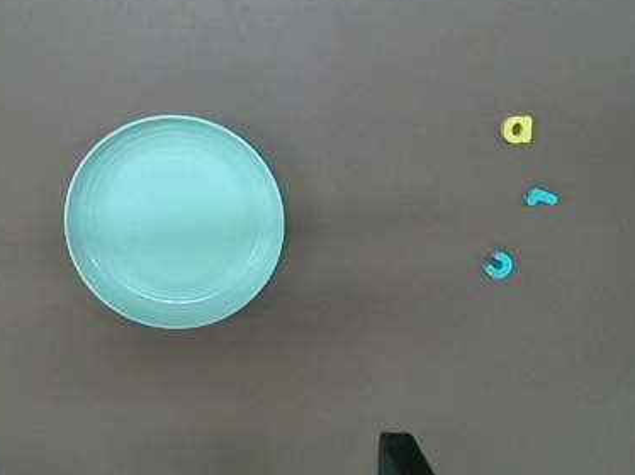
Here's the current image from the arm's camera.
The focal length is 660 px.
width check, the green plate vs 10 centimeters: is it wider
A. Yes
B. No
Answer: A
